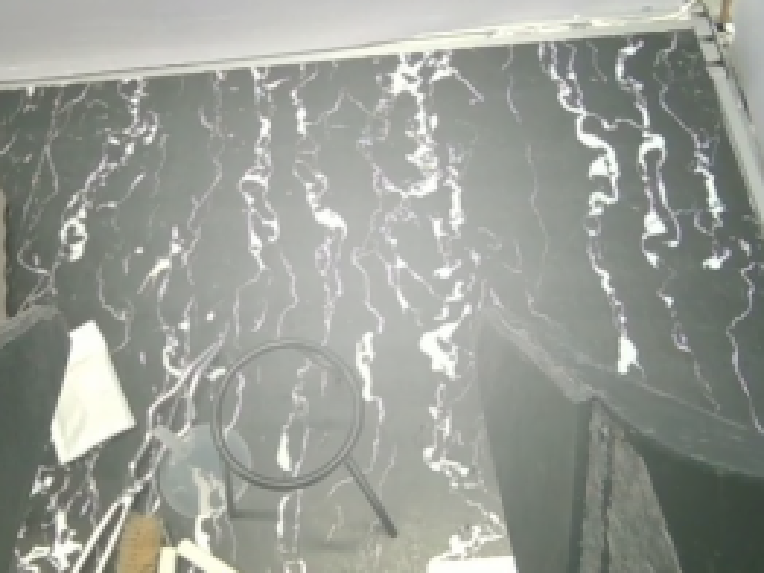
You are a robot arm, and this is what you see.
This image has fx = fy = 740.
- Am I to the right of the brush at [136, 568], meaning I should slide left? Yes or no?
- yes
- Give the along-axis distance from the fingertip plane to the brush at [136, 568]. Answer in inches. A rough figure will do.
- 2 inches
